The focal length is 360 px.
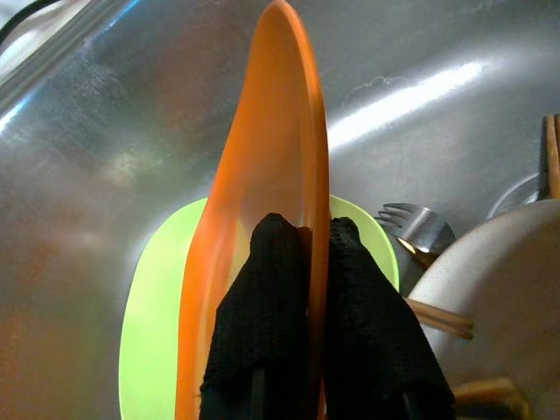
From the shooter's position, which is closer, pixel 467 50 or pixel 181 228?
pixel 467 50

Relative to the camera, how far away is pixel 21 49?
268 millimetres

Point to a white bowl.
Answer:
(503, 280)

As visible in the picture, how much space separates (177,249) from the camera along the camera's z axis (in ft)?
0.942

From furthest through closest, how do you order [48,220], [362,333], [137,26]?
[48,220], [137,26], [362,333]

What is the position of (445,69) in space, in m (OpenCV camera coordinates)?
(0.118, -0.096, 0.247)

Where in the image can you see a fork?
(409, 224)

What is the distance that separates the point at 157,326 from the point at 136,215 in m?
0.090

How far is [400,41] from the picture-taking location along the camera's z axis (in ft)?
0.800

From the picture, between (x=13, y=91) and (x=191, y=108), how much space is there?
112mm

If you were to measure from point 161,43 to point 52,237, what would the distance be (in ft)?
0.534

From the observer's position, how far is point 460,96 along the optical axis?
245 mm

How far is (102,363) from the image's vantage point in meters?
0.269

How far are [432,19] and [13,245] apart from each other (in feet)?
1.076

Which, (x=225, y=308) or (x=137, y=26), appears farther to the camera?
(x=137, y=26)

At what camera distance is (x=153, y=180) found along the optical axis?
10.92 inches

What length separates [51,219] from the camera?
25.6 centimetres

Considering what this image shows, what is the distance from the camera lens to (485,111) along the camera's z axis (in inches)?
9.33

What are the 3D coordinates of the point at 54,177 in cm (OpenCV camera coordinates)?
(-16.4, -2.0, 25.1)
